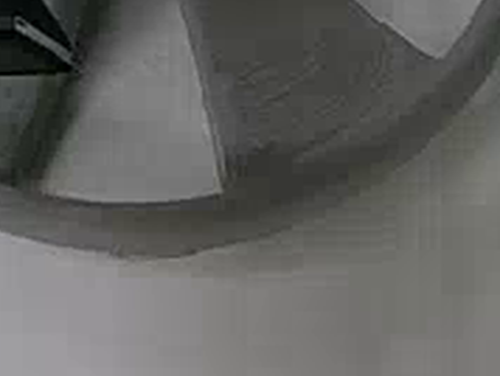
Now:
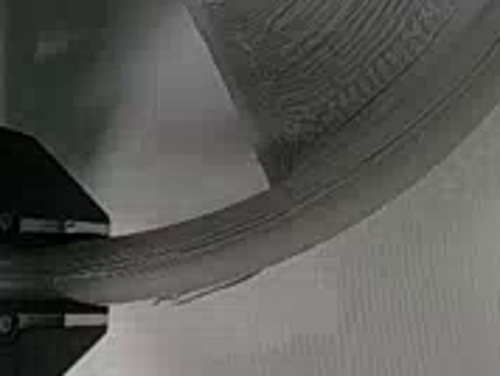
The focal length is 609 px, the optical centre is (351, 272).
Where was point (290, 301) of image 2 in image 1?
[235, 258]
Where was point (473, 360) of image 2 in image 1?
[373, 327]
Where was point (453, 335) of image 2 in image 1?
[361, 304]
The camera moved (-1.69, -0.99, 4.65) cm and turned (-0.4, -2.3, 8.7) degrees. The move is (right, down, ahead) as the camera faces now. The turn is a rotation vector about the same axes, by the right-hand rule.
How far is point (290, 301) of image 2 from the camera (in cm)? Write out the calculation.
Same point in image 1: (235, 258)
Lens distortion: small
Corrected for the turn = (235, 258) rotated by (0.4, 2.3, -8.7) degrees = (259, 270)
Shift in x = 259 − 290 = -31 px
Pixels from centre = 259 − 351 = -92 px
Depth = (focal length × move right − pixels from centre × move ahead) ÷ shift = (609 × (-1.69) − (-92) × 4.65) ÷ (-31) = (-1029.21 − (-427.8)) ÷ (-31) = -601.41 ÷ (-31) = 19.4 cm
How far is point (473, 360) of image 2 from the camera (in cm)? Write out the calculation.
Same point in image 1: (373, 327)
Lens distortion: small
Corrected for the turn = (373, 327) rotated by (0.4, 2.3, -8.7) degrees = (405, 317)
Shift in x = 405 − 473 = -68 px
Pixels from centre = 405 − 351 = 54 px
Depth = (focal length × move right − pixels from centre × move ahead) ÷ shift = (609 × (-1.69) − 54 × 4.65) ÷ (-68) = (-1029.21 − 251.1) ÷ (-68) = -1280.31 ÷ (-68) = 18.8 cm
